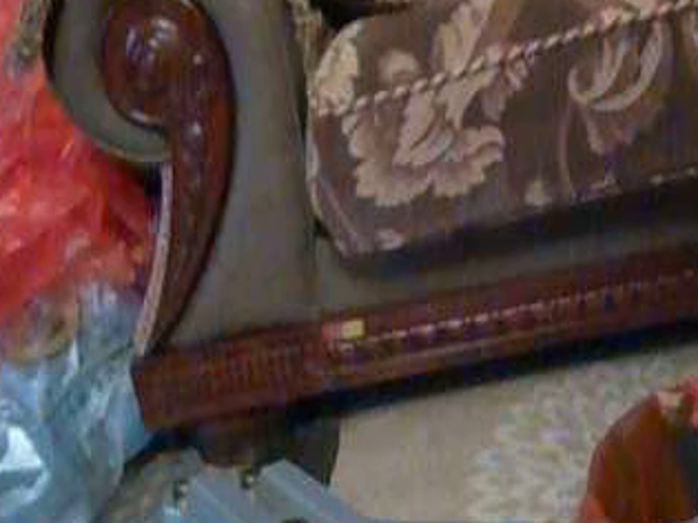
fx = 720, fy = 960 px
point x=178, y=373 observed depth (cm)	107.6
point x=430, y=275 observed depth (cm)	102.5
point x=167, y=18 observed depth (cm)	94.4
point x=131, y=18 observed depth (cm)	94.6
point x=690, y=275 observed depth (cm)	98.9
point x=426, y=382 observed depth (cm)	118.5
